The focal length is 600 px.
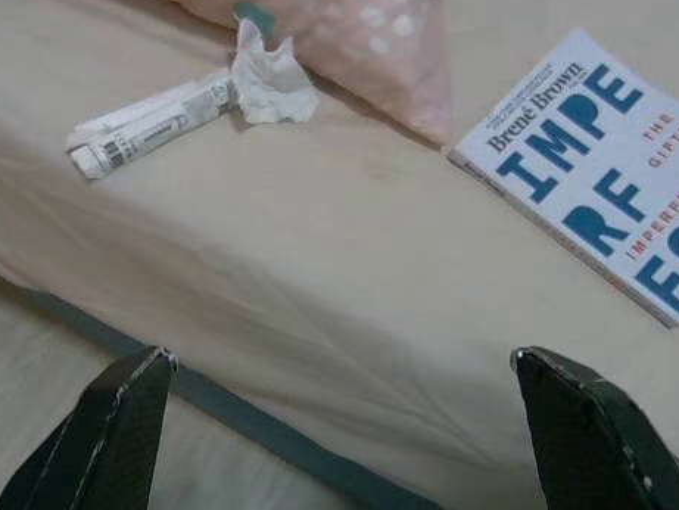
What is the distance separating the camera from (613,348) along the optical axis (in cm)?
40.7

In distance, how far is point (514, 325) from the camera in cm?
40.3

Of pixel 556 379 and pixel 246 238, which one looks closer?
pixel 556 379

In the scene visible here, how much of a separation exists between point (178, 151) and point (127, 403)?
36.2 cm

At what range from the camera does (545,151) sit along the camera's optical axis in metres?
0.468

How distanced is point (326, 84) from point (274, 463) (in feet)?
1.600

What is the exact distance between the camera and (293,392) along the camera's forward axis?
453 mm

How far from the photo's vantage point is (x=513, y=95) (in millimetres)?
481

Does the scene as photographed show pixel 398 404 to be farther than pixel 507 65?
No

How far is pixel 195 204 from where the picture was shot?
407 mm

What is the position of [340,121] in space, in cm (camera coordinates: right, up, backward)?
(0.1, 10.4, -46.6)

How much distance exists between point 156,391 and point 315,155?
0.357 m

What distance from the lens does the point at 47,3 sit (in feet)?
1.520

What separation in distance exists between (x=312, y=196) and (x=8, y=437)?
55.2 centimetres

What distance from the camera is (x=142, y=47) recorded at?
1.510ft

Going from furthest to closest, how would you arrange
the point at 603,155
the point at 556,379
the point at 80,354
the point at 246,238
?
the point at 80,354 → the point at 603,155 → the point at 246,238 → the point at 556,379

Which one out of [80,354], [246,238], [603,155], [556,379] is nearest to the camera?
[556,379]

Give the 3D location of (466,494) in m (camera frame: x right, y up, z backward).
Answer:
(0.095, -0.179, -0.447)

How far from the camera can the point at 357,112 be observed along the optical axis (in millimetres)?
473

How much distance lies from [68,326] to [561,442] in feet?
2.644

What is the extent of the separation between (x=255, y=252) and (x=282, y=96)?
0.133 metres

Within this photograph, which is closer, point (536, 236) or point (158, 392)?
point (158, 392)

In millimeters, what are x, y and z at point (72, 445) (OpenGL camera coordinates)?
(-35, -25, -76)
